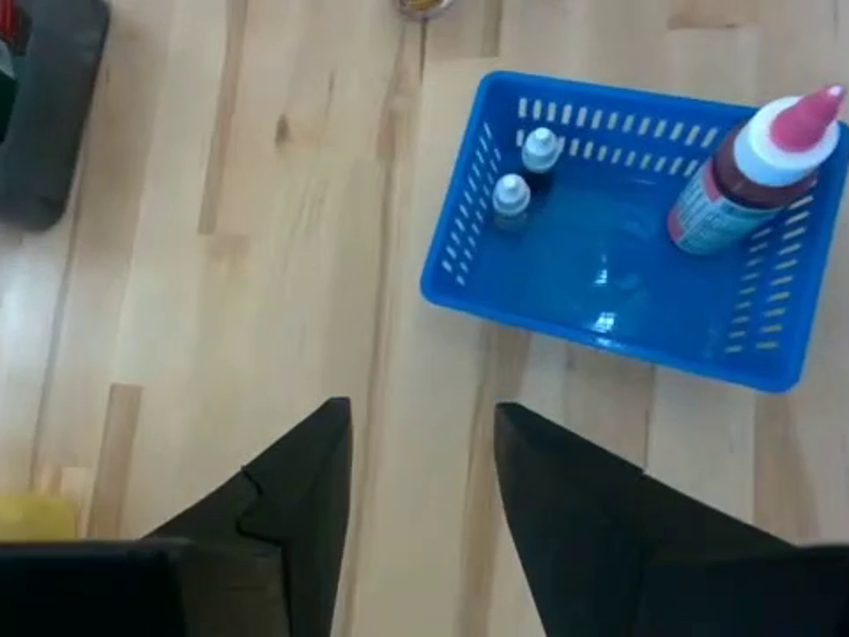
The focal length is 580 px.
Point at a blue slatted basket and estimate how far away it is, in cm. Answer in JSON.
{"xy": [605, 337], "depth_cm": 23.6}
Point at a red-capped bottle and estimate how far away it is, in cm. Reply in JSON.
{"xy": [747, 168], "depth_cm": 20.3}
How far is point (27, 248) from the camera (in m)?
0.39
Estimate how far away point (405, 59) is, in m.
0.34
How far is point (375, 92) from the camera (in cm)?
34.2
